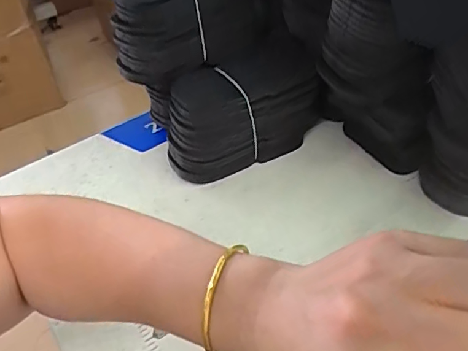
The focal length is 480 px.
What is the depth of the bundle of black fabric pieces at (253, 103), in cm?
53.6
